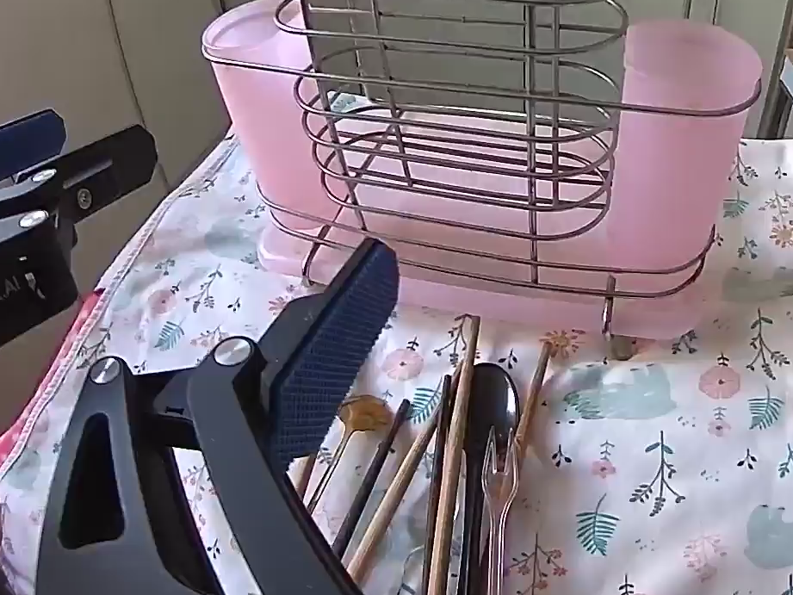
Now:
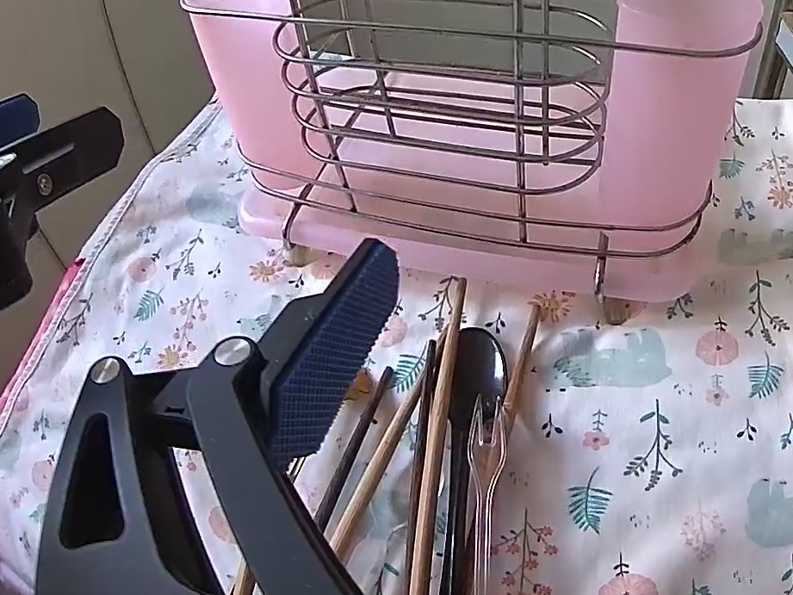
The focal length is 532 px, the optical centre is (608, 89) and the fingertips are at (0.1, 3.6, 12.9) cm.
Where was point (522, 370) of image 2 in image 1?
[533, 403]
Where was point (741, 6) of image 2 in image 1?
[743, 64]
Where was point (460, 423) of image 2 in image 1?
[474, 453]
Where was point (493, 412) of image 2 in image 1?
[506, 442]
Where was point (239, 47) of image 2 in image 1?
[260, 96]
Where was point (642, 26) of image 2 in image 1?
[648, 87]
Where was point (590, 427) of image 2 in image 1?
[598, 457]
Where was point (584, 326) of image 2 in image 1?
[592, 362]
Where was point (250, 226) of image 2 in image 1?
[270, 263]
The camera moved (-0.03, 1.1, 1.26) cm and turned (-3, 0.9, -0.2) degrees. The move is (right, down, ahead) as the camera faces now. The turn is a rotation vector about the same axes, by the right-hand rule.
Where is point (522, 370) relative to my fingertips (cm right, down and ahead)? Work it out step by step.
In image 1: (533, 403)
Lens distortion: too large to triangulate
Depth by eye: about 22.3 cm
Right of the camera: about -4.1 cm
Down from the camera: about 13.2 cm
From the fingertips = (right, down, depth) - fingertips = (-4.1, 13.2, 22.3) - (0.1, 3.6, 12.9) = (-4.2, 9.6, 9.4) cm
Between the fingers? no
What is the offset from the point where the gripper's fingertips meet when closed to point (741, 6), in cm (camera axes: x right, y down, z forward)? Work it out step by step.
In image 1: (743, 64)
Lens distortion: small
Corrected for the turn = (743, 64) rotated by (3, -0.9, 0.2) degrees = (735, 37)
Parallax in y = 37 - 6 = 31 px
Pixels from centre = 37 - 89 = -52 px
Depth = (focal length * move down - pixels from centre * move ahead) / parallax = (532 * 1.1 - (-52) * 1.26) / 31 = (585.2 - (-65.52)) / 31 = 650.72 / 31 = 21.0 cm
Right of the camera: about 5.4 cm
Down from the camera: about -3.4 cm
From the fingertips = (right, down, depth) - fingertips = (5.4, -3.4, 21.0) - (0.1, 3.6, 12.9) = (5.3, -7.0, 8.1) cm
Between the fingers? no
